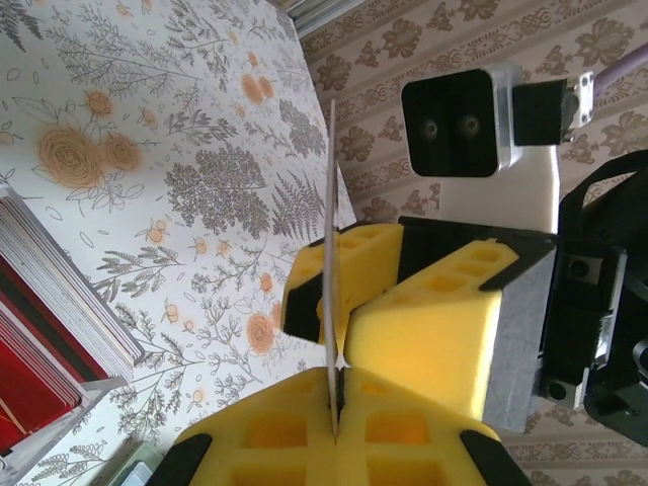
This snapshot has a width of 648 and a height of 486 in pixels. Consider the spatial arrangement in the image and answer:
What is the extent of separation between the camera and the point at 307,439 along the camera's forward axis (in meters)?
0.06

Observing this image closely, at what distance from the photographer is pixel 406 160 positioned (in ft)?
2.33

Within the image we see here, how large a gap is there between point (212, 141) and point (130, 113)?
0.311 feet

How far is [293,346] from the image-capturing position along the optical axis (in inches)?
16.96

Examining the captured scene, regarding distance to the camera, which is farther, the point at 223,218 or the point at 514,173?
the point at 223,218

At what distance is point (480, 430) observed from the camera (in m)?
0.06

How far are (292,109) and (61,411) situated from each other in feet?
1.65

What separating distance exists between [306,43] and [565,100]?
716mm

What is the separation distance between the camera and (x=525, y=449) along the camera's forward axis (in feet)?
2.25

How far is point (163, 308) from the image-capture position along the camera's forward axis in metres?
0.30

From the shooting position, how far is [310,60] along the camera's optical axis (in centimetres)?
76.2

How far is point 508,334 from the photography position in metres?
0.10

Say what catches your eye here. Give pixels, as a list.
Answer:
- single card (332, 182)

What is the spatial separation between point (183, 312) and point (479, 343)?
26.6cm

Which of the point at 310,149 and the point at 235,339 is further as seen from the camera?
the point at 310,149

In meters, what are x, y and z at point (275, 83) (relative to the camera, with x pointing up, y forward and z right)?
(0.231, 0.566, -0.074)

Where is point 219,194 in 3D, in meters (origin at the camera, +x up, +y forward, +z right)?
(0.048, 0.391, -0.107)

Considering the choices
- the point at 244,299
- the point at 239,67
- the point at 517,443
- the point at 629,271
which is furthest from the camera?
the point at 517,443
